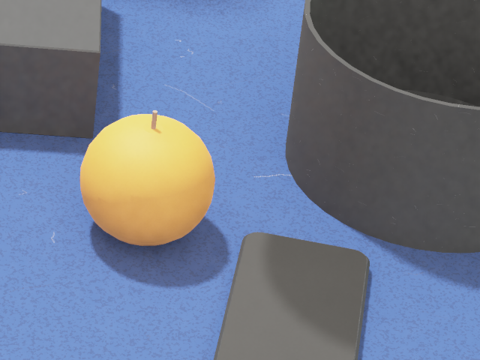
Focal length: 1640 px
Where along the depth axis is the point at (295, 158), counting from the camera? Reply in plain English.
Somewhere near 93.1cm.
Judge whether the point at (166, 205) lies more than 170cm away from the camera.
no
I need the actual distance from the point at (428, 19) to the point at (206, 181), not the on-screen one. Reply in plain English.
I'd say 22.6cm.
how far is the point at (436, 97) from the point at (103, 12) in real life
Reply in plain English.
I'd say 22.4cm.
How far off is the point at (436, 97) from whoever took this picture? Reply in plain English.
Looks like 102.5cm.
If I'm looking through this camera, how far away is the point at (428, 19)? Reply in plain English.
100.0cm.
